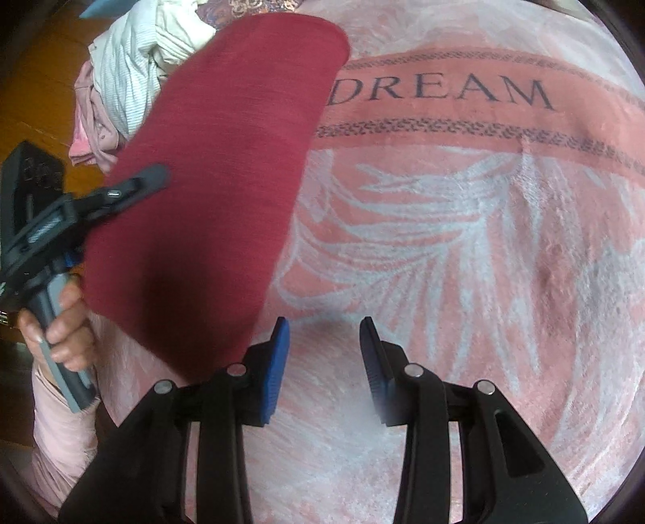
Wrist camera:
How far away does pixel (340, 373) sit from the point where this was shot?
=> ~0.128 m
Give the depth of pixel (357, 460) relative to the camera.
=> ~0.109 m
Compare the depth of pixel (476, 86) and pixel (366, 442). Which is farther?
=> pixel (476, 86)
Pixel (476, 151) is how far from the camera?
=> ~0.128 m
